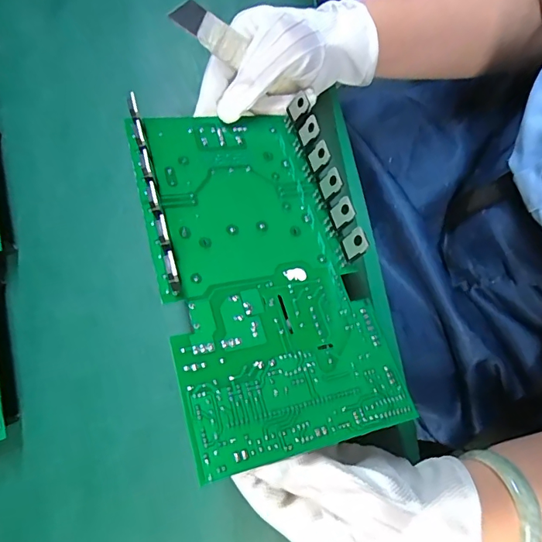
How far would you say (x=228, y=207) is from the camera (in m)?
0.293

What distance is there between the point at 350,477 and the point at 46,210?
1.011 ft

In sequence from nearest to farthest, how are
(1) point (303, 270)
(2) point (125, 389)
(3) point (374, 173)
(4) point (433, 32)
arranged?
1. (1) point (303, 270)
2. (2) point (125, 389)
3. (4) point (433, 32)
4. (3) point (374, 173)

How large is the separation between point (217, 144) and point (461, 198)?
25.3 cm

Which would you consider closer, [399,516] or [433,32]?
[399,516]

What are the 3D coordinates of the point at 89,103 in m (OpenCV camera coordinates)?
(-0.155, -0.143, 0.386)

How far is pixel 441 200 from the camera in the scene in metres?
0.452

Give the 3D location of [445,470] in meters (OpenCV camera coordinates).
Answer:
(0.110, 0.126, 0.286)

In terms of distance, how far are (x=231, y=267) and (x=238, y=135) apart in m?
0.107

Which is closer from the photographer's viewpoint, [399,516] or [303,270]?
[399,516]

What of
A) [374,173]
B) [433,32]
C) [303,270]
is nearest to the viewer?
[303,270]

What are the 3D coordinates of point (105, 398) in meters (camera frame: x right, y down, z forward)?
(-0.118, 0.091, 0.323)

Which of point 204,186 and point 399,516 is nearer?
point 399,516

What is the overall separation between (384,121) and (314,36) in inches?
7.43

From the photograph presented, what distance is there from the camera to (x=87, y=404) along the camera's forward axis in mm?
322

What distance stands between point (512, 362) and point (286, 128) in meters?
0.288

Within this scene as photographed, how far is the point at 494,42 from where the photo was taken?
0.379 m

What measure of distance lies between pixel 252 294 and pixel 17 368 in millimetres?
190

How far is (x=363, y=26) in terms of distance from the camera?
1.098 ft

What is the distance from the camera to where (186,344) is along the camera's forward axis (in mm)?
243

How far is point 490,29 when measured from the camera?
37.5 cm

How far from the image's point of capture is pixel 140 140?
0.880 ft

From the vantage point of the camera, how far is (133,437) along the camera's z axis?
12.52 inches
